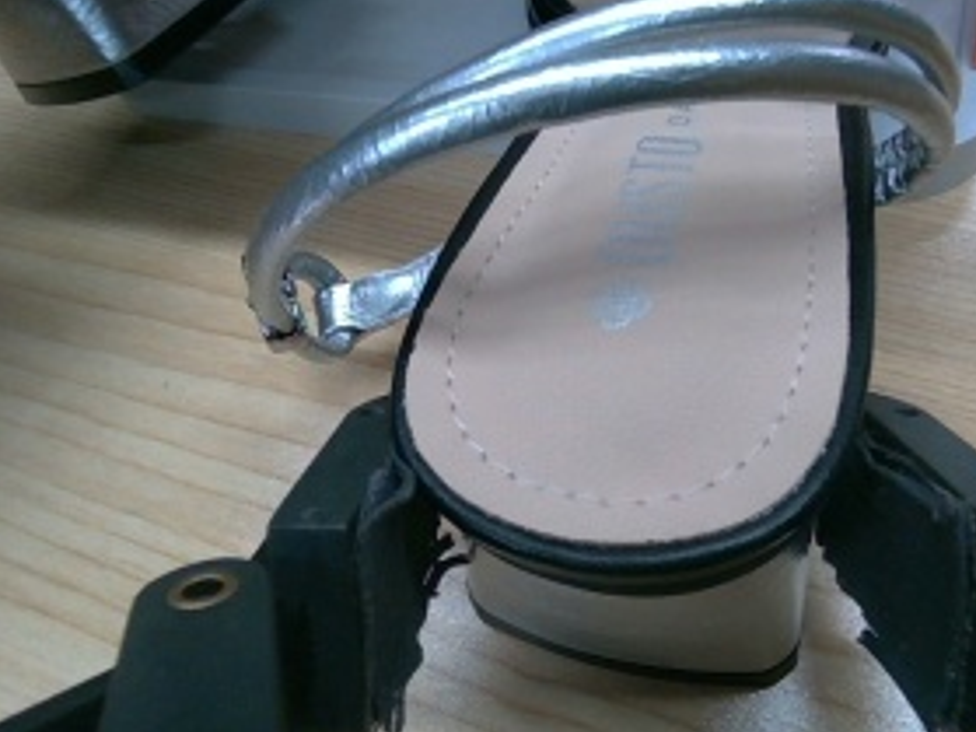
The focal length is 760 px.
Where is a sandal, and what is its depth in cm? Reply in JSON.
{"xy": [634, 358], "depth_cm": 7.3}
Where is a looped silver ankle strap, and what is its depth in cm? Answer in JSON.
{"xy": [655, 50], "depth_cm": 6.2}
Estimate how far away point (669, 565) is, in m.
0.06
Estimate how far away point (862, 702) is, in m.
0.11
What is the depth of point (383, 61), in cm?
19.9
